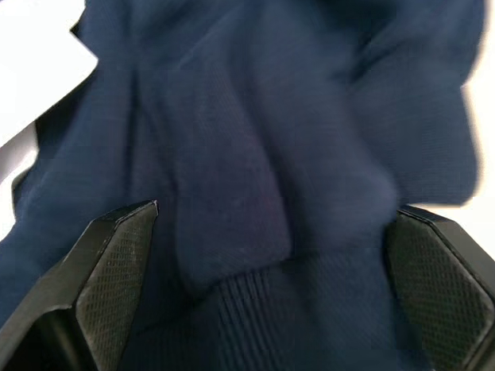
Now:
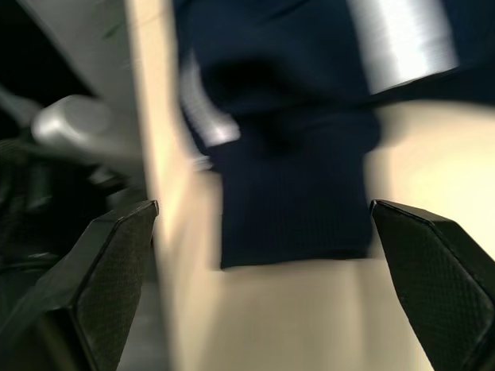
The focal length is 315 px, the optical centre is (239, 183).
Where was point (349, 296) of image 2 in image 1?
out of view
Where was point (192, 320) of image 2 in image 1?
out of view
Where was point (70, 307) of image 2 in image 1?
on the gripper
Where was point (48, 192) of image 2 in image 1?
out of view
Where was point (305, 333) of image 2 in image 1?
out of view
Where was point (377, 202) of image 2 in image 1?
on the gripper
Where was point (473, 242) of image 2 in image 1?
on the gripper
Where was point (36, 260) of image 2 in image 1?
out of view
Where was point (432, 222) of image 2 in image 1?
on the gripper
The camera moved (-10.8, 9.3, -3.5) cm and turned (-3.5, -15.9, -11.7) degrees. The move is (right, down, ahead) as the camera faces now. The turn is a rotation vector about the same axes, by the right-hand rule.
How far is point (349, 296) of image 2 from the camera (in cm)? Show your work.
In image 1: out of view, so can't triangulate
Estimated depth ≈ 12.3 cm
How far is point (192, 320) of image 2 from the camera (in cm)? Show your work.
In image 1: out of view, so can't triangulate
Estimated depth ≈ 14.4 cm
